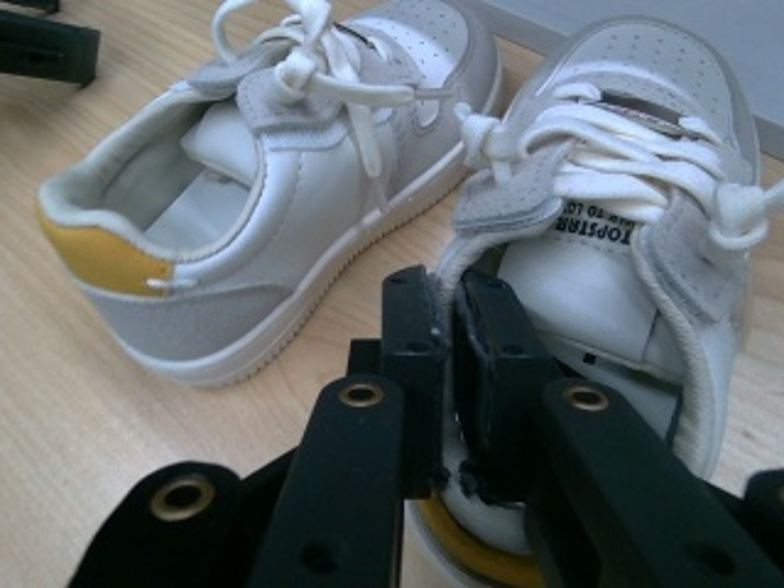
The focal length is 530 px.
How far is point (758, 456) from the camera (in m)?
0.14
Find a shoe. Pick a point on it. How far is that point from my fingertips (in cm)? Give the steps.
Where the fingertips would meet: at (440, 334), depth ~ 11.2 cm
Shoe: at (209, 219), depth ~ 16.5 cm
Forward = object depth - fingertip depth = 16.5 - 11.2 = 5.3 cm
Right of the fingertips ~ -6.7 cm
Down from the fingertips ~ -3.2 cm
Distance = sqrt(forward**2 + right**2 + down**2) = sqrt(5.3**2 + (-6.7)**2 + (-3.2)**2) = 9.1 cm
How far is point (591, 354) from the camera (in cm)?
10.0
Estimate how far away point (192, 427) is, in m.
0.17
